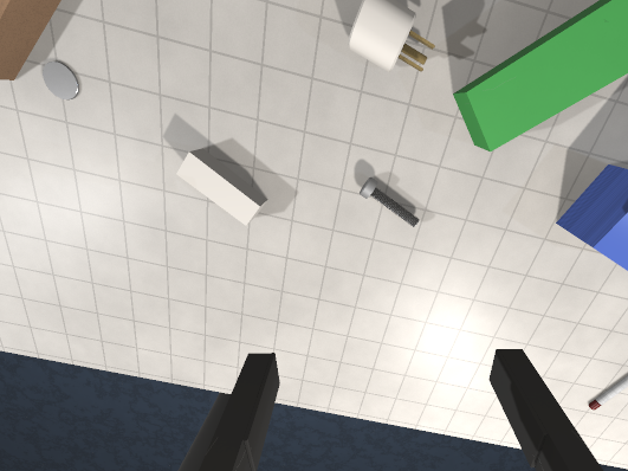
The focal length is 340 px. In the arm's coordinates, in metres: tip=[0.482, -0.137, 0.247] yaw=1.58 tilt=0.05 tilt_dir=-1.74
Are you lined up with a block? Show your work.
Block: at (221, 186)
Going straight down, the gripper lands at: (379, 225)
Offset right in the picture: about -0.114 m
Offset up in the picture: about 0.035 m
Picture right, in the arm's axes = (cos(yaw), sin(yaw)) = (cos(1.58), sin(1.58)) = (-0.009, 1.000)
Picture up, in the arm's axes = (-sin(yaw), cos(yaw)) = (-1.000, -0.009)
Move = offset right * picture right + offset up * picture up = -0.114 * (-0.009, 1.000) + 0.035 * (-1.000, -0.009) = (-0.034, -0.114) m
New position = tip + move = (0.482, -0.137) + (-0.034, -0.114) = (0.448, -0.251) m
Distance to move = sqrt((-0.034)^2 + (-0.114)^2) = 0.119 m
Lined up (within 0.02 m)? 0.119 >= 0.02, so no
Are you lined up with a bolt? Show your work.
Bolt: at (387, 201)
Going straight down, the gripper lands at: (379, 225)
Offset right in the picture: about 0.005 m
Offset up in the picture: about 0.023 m
Picture right, in the arm's axes = (cos(yaw), sin(yaw)) = (cos(1.58), sin(1.58)) = (-0.009, 1.000)
Picture up, in the arm's axes = (-sin(yaw), cos(yaw)) = (-1.000, -0.009)
Move = offset right * picture right + offset up * picture up = 0.005 * (-0.009, 1.000) + 0.023 * (-1.000, -0.009) = (-0.023, 0.005) m
New position = tip + move = (0.482, -0.137) + (-0.023, 0.005) = (0.459, -0.132) m
Distance to move = sqrt((-0.023)^2 + 0.005^2) = 0.024 m
Lined up (within 0.02 m)? 0.024 >= 0.02, so no
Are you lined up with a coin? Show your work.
Coin: at (60, 81)
Going straight down, the gripper lands at: (379, 225)
Offset right in the picture: about -0.219 m
Offset up in the picture: about 0.101 m
Picture right, in the arm's axes = (cos(yaw), sin(yaw)) = (cos(1.58), sin(1.58)) = (-0.009, 1.000)
Picture up, in the arm's axes = (-sin(yaw), cos(yaw)) = (-1.000, -0.009)
Move = offset right * picture right + offset up * picture up = -0.219 * (-0.009, 1.000) + 0.101 * (-1.000, -0.009) = (-0.099, -0.220) m
New position = tip + move = (0.482, -0.137) + (-0.099, -0.220) = (0.383, -0.357) m
Distance to move = sqrt((-0.099)^2 + (-0.220)^2) = 0.241 m
Lined up (within 0.02 m)? 0.241 >= 0.02, so no
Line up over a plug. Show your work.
Plug: at (386, 33)
Going straight down, the gripper lands at: (379, 225)
Offset right in the picture: about 0.001 m
Offset up in the picture: about 0.122 m
Picture right, in the arm's axes = (cos(yaw), sin(yaw)) = (cos(1.58), sin(1.58)) = (-0.009, 1.000)
Picture up, in the arm's axes = (-sin(yaw), cos(yaw)) = (-1.000, -0.009)
Move = offset right * picture right + offset up * picture up = 0.001 * (-0.009, 1.000) + 0.122 * (-1.000, -0.009) = (-0.122, 0.000) m
New position = tip + move = (0.482, -0.137) + (-0.122, 0.000) = (0.360, -0.137) m
Distance to move = sqrt((-0.122)^2 + 0.000^2) = 0.122 m
Lined up already (within 0.02 m)? 0.122 >= 0.02, so no
